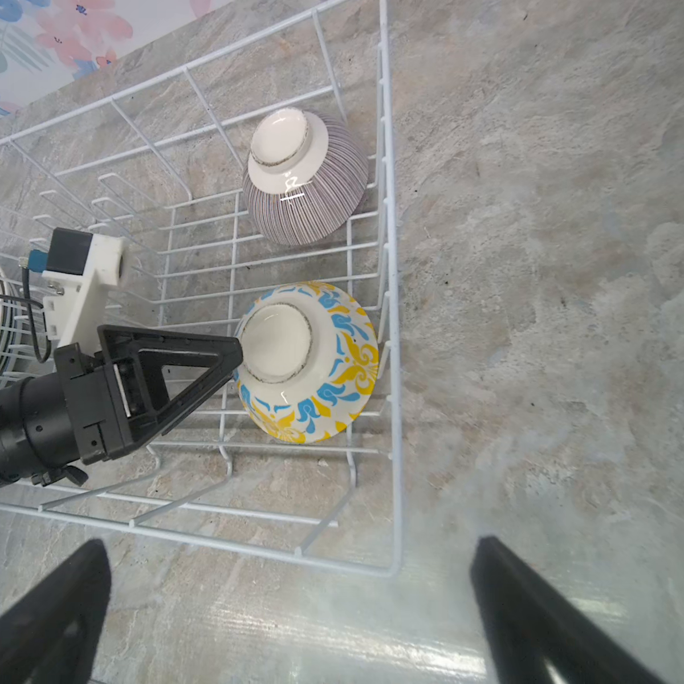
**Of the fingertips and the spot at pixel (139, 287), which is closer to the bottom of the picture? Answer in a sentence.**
The fingertips are closer to the bottom edge than the spot at pixel (139, 287).

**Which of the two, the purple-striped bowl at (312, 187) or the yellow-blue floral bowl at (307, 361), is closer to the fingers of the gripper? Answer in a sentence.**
I'd say the yellow-blue floral bowl.

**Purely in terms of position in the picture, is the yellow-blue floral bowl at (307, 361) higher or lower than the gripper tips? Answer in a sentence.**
The yellow-blue floral bowl at (307, 361) is higher in the picture.

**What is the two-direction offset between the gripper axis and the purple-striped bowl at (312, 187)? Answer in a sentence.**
The sideways and vertical offset from the gripper's axis to the purple-striped bowl at (312, 187) is 1.9 cm right and 5.4 cm up.

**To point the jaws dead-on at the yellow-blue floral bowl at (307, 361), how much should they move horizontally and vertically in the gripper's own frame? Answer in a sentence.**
The gripper should go 1.2 cm right and 2.9 cm down.

